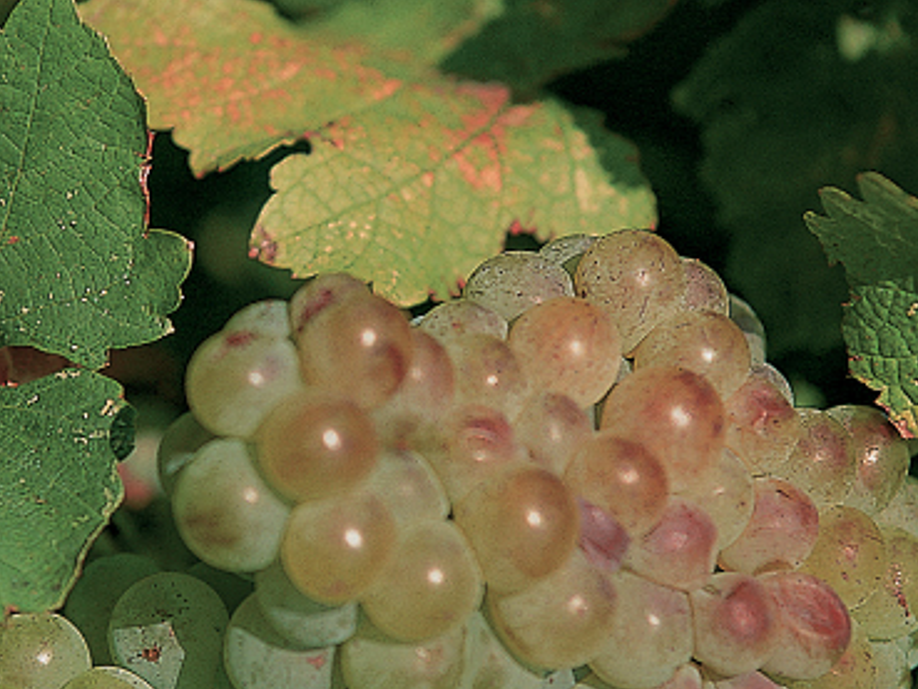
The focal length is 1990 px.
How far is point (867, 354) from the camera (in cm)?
24.6
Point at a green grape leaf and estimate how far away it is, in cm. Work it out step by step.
Pixel: (361, 138)
Edge pixels: (83, 13), (645, 222)
Apparent span = √((645 - 83)² + (222 - 13)²) = 600 px
Actual span ≈ 8.6 cm
Depth = focal length × actual span / apparent span = 1990 × 8.6 / 600 = 28.5 cm
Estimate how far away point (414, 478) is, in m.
0.208
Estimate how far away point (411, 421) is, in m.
0.210
